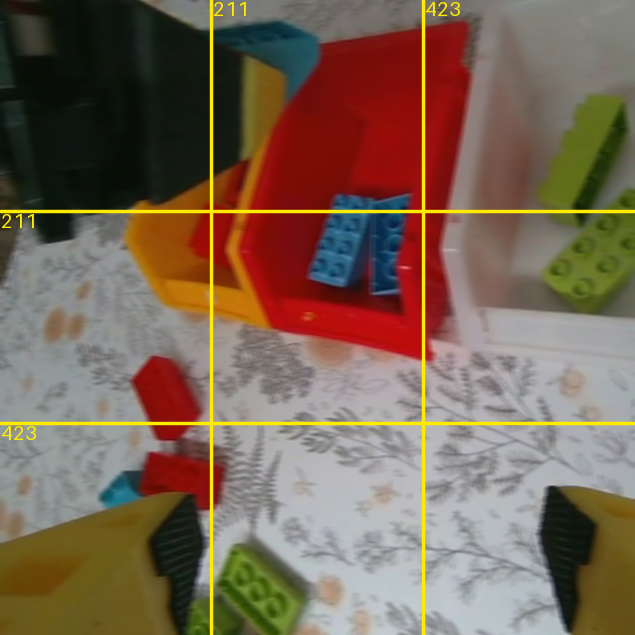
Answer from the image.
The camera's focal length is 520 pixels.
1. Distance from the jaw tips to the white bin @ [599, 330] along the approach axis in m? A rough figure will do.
0.14 m
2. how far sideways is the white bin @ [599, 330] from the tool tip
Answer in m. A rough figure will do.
0.11 m right
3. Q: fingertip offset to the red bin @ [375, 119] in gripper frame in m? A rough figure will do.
0.01 m right, 0.04 m up, 0.33 m forward
